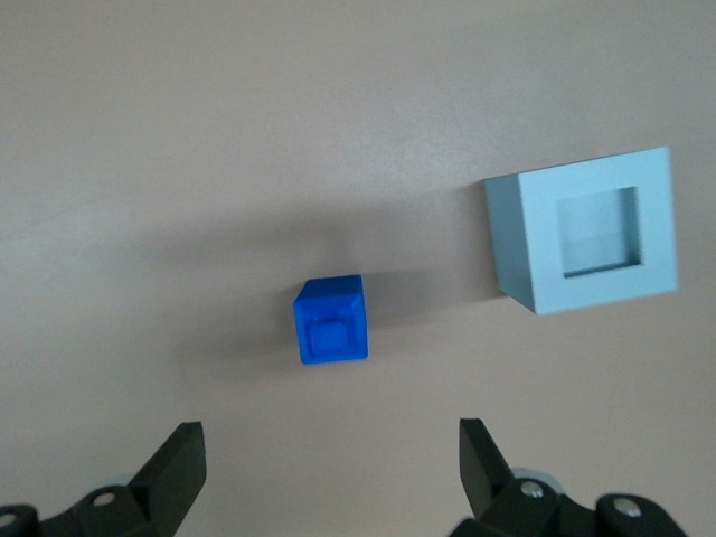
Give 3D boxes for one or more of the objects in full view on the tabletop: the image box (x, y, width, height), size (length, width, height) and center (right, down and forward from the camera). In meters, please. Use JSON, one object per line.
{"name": "light blue box", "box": [484, 148, 194, 166], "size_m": [0.097, 0.090, 0.078], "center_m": [0.148, -0.027, 0.302]}
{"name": "blue cube", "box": [293, 275, 75, 90], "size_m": [0.048, 0.044, 0.079], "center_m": [-0.017, 0.032, 0.311]}

